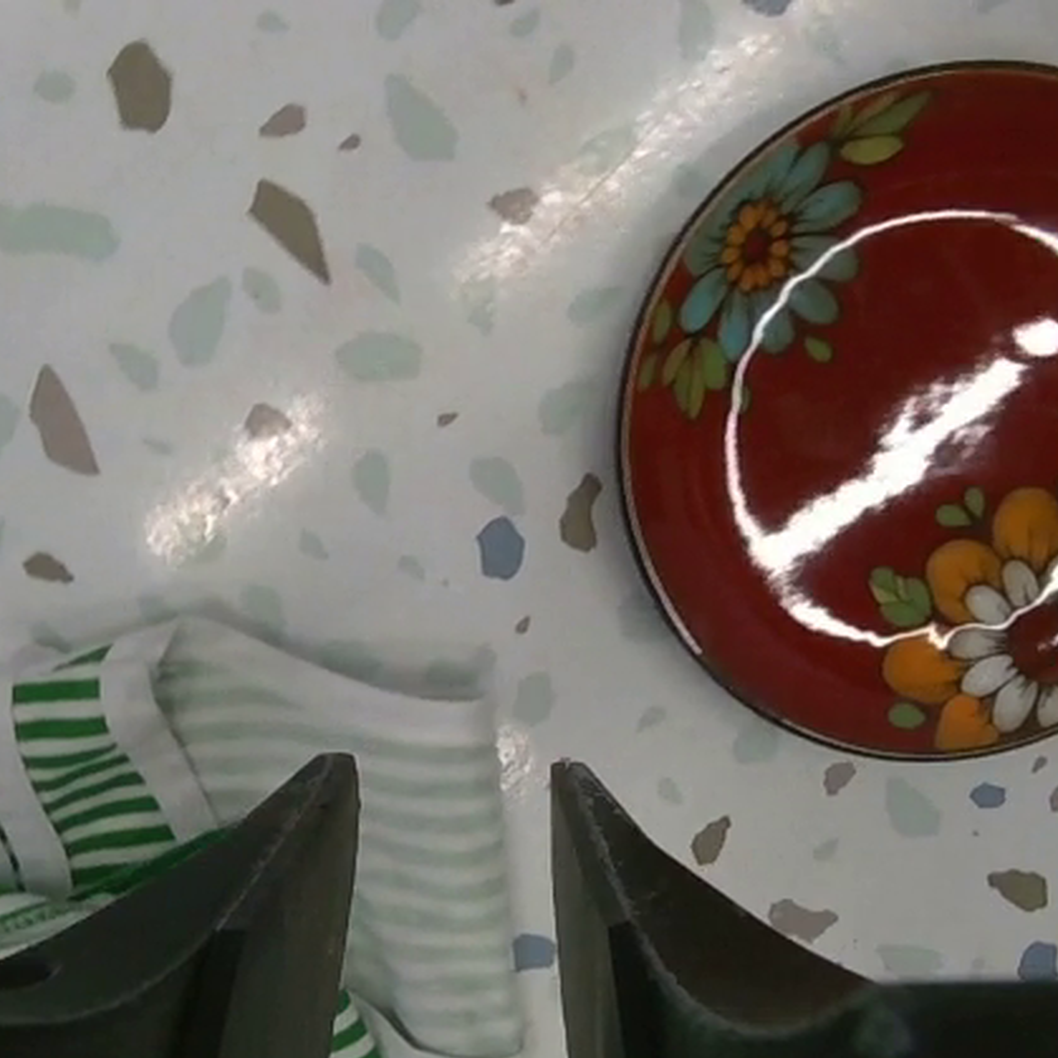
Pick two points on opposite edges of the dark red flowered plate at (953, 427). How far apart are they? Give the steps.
Actual size ≈ 15.7 cm
Edges: (955, 66), (955, 753)
Apparent size = 753 - 66 = 687 px
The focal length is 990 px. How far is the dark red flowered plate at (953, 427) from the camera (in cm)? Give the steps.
Depth = focal length · actual size / apparent size = 990 · 15.7 / 687 = 22.6 cm
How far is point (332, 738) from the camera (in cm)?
24.8
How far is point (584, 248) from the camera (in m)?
0.234
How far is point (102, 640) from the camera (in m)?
0.252
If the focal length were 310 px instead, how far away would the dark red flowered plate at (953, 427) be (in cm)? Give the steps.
Depth = focal length · actual size / apparent size = 310 · 15.7 / 687 = 7.1 cm
